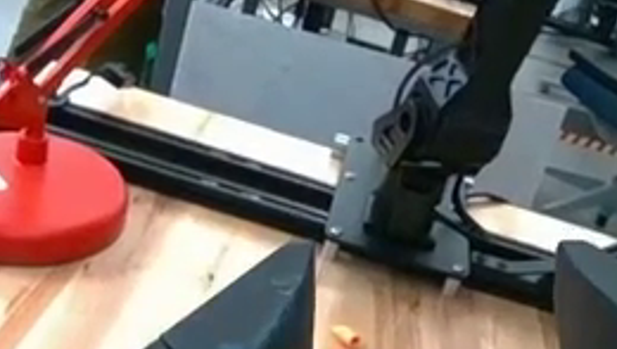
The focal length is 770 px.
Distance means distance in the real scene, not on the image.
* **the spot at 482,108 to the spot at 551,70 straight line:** 2229 mm
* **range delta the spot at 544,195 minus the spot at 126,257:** 2108 mm
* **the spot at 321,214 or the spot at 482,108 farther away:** The spot at 321,214
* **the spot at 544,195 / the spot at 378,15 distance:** 1330 mm
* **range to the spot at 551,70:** 2662 mm
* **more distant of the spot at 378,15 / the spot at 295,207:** The spot at 378,15
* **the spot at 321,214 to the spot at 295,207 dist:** 23 mm
